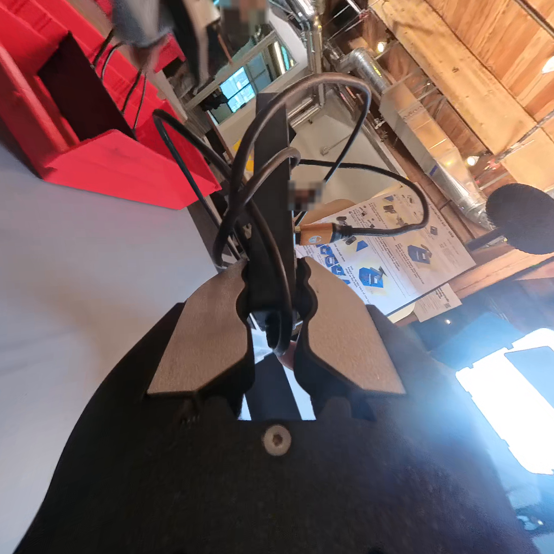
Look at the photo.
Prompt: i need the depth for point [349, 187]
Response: Close to 4.668 m.

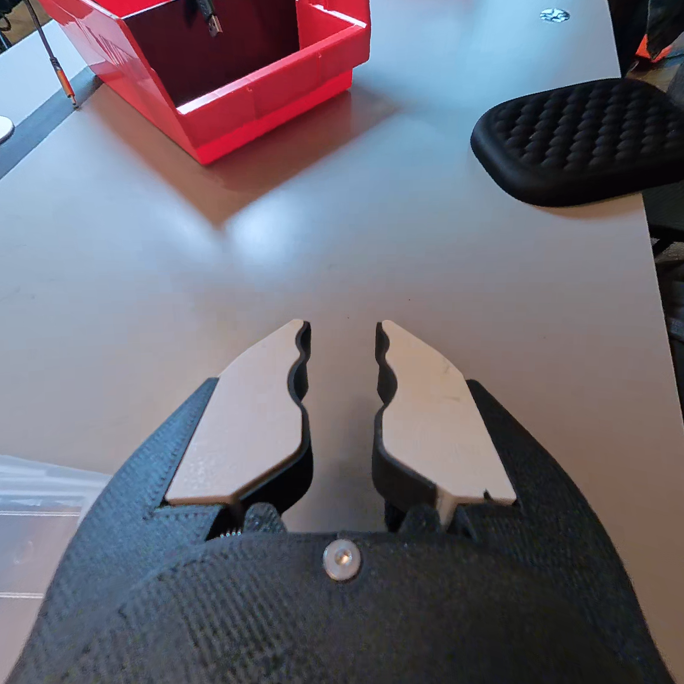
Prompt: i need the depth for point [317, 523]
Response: Close to 0.160 m.

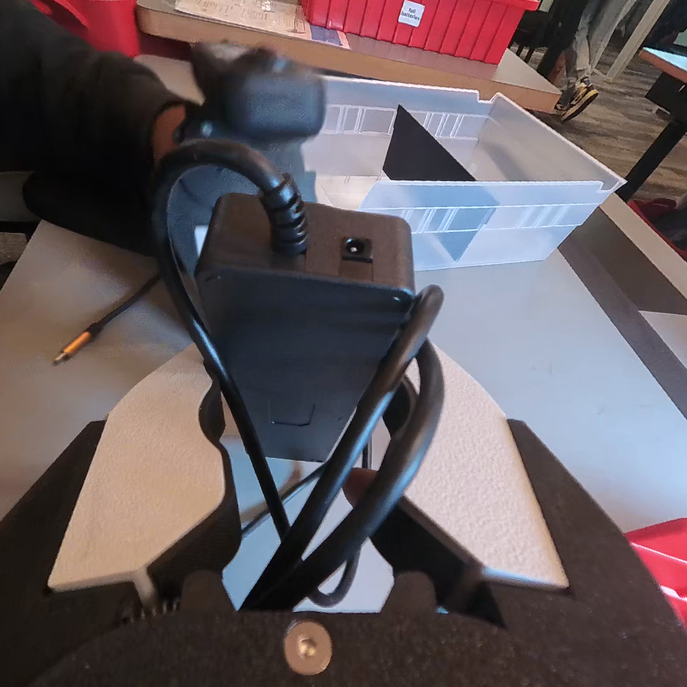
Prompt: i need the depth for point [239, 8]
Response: Close to 0.725 m.

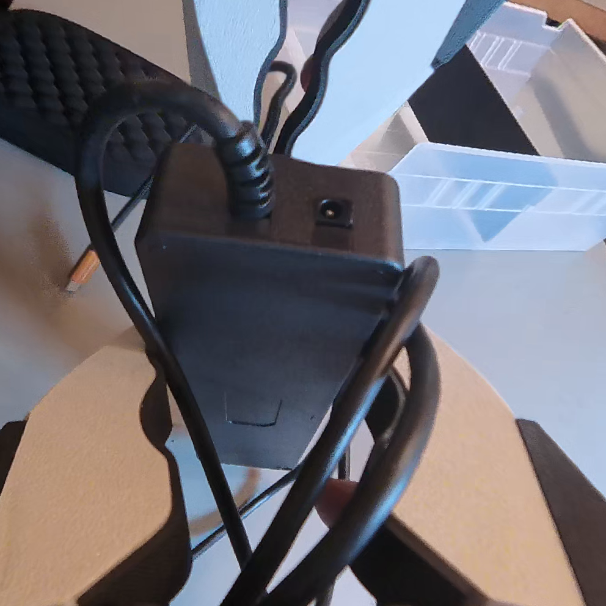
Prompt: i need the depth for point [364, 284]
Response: Close to 0.087 m.

